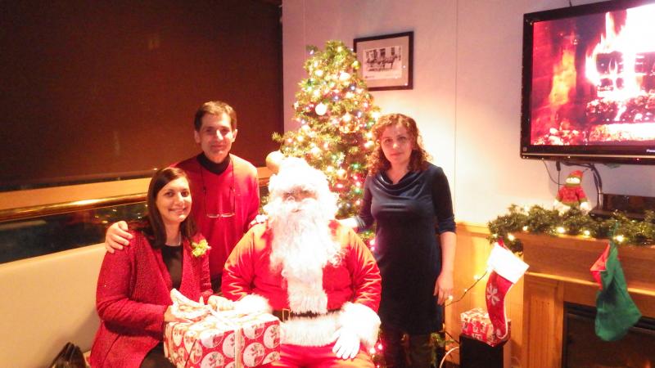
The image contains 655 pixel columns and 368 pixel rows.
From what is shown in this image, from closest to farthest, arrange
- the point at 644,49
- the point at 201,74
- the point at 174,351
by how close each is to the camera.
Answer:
1. the point at 174,351
2. the point at 644,49
3. the point at 201,74

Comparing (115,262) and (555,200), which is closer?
(115,262)

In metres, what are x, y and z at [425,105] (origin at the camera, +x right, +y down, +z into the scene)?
(0.76, -0.62, 3.68)

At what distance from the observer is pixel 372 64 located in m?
3.97

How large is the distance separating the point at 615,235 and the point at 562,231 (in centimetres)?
27

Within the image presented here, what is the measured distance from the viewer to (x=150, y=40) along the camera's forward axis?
11.5 feet

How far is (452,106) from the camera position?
11.6 ft

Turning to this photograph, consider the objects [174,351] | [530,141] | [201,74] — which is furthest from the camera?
[201,74]

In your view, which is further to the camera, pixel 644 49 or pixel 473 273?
pixel 473 273

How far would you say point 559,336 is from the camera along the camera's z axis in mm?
2771

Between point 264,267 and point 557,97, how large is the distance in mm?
2045

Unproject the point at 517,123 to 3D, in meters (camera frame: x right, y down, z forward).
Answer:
(1.31, -0.42, 3.25)

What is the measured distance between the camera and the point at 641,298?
8.05ft

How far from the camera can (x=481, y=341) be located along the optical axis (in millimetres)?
2910

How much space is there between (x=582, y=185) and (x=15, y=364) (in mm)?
3315

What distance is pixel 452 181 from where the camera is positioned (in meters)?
3.58

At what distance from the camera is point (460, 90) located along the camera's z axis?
3.49 meters

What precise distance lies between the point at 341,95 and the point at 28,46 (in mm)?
1991

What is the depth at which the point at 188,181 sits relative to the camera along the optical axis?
223 centimetres

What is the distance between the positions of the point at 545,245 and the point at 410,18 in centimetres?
203

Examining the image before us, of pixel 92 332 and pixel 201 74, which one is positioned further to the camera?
pixel 201 74

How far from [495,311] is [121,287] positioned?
2.05 m

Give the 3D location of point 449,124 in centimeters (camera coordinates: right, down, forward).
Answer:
(92, -45, 356)
